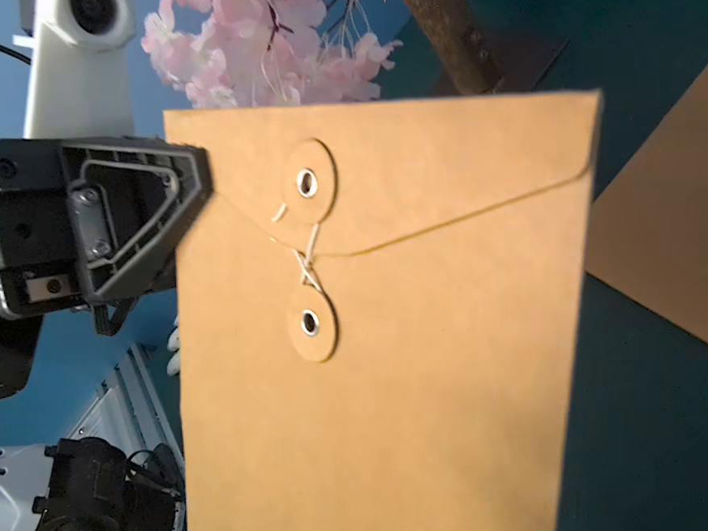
**Question:** What's the camera's distance to pixel (x=19, y=486)?
**Answer:** 47.1 cm

**Question:** What is the depth value of pixel (x=70, y=30)?
**Answer:** 24.4 cm

**Question:** pixel (x=287, y=88) further from lens than pixel (x=17, y=203)
(yes/no)
**Answer:** yes

**Question:** If I'm looking through this camera, how far away is pixel (x=508, y=521)?
**Answer:** 13.2 cm

**Question:** what's the real distance pixel (x=462, y=398) to pixel (x=508, y=521)
**Answer:** 3.0 cm

**Question:** Checking: how far is pixel (x=667, y=393) from my camera right now?
**Answer:** 36.3 cm

**Question:** Tell me the distance from the viewpoint to pixel (x=462, y=398).
**Answer:** 13.9 cm

**Question:** Using depth, how far is pixel (x=17, y=203) from pixel (x=70, y=30)?
**Answer:** 7.3 cm

